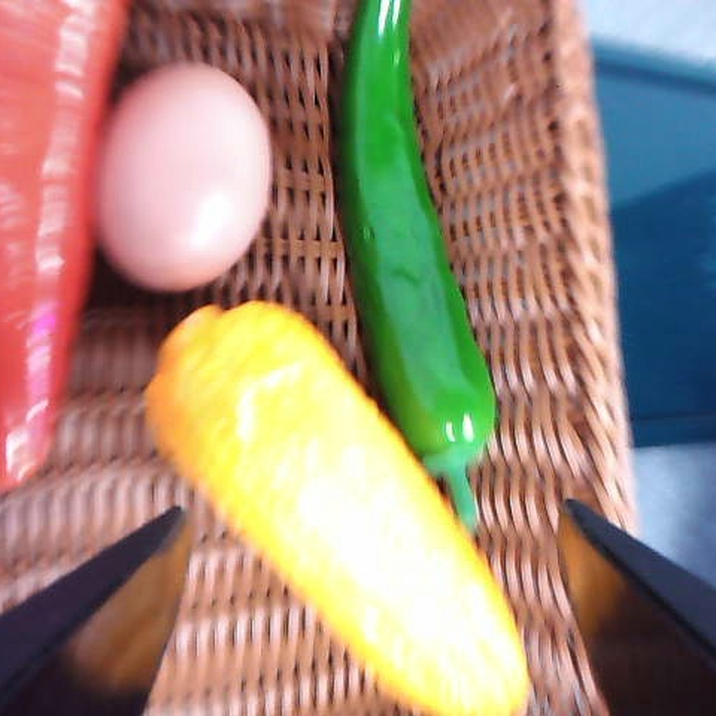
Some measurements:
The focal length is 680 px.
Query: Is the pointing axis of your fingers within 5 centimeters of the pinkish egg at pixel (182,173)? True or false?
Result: False.
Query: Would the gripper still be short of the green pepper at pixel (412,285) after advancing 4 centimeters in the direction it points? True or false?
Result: True.
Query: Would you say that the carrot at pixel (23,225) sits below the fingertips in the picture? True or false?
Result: False.
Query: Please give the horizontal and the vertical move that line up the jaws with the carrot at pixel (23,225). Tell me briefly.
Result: That's 8.1 centimeters to the left and 4.5 centimeters up.
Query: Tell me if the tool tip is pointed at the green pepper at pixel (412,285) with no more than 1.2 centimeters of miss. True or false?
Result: False.
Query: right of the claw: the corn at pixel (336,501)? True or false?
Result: False.
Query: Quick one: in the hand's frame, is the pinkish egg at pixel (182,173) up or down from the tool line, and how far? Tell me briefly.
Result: You'd move 5.6 centimeters up.
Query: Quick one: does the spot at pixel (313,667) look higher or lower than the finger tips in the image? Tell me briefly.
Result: In the image, the spot at pixel (313,667) appears lower than the finger tips.
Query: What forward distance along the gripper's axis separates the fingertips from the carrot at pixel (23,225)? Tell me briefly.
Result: 4.9 centimeters.
